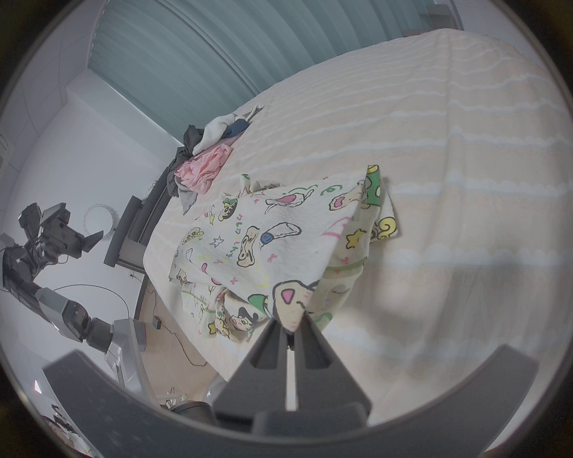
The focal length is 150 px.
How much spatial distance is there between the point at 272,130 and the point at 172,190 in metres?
0.651

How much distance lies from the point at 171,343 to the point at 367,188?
5.726 ft

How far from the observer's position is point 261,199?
174mm

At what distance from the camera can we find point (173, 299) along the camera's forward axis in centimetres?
31.3

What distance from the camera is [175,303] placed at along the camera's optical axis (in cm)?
30.1

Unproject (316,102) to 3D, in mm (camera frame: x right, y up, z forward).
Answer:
(84, 348, 347)

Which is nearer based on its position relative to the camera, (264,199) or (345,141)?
(264,199)

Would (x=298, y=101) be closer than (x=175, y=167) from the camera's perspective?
Yes

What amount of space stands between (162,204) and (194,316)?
2.330m

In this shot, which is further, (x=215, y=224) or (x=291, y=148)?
(x=291, y=148)

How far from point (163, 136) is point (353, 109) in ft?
9.245

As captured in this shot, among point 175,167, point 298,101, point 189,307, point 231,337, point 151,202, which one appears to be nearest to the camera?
point 231,337

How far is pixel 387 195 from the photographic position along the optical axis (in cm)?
12.8

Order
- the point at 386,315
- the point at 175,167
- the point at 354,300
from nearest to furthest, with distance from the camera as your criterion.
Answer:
the point at 386,315
the point at 354,300
the point at 175,167

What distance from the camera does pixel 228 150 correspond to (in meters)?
0.511

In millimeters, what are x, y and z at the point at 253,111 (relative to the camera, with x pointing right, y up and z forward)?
(-163, 581, 639)

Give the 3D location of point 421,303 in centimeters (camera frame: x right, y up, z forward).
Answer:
(11.0, -6.0, 9.2)

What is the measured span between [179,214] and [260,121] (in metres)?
0.494

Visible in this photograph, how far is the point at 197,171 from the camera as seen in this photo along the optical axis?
508 millimetres

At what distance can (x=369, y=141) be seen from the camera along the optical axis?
0.193 meters

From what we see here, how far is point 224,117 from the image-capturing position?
513mm

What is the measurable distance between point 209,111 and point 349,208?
6.947ft

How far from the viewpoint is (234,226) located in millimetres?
185
